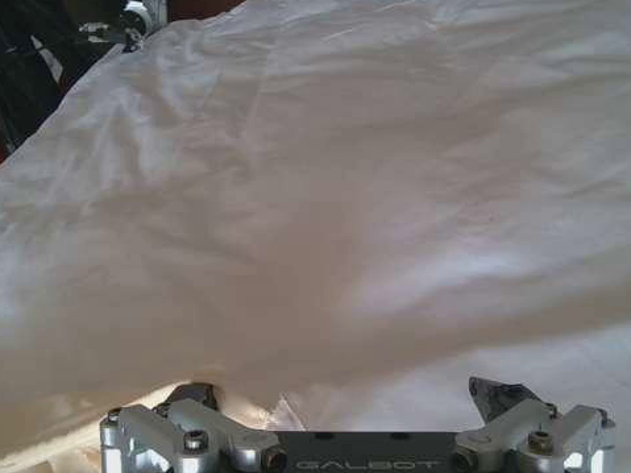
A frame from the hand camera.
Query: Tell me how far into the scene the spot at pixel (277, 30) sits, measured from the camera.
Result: roughly 1056 millimeters
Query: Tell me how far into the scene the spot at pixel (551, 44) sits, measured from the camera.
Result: roughly 598 millimeters
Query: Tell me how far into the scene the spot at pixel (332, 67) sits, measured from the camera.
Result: roughly 800 millimeters
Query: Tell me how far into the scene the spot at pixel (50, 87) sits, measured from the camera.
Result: roughly 2031 millimeters
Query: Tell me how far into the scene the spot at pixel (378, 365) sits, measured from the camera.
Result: roughly 337 millimeters
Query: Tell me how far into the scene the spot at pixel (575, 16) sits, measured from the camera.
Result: roughly 637 millimeters
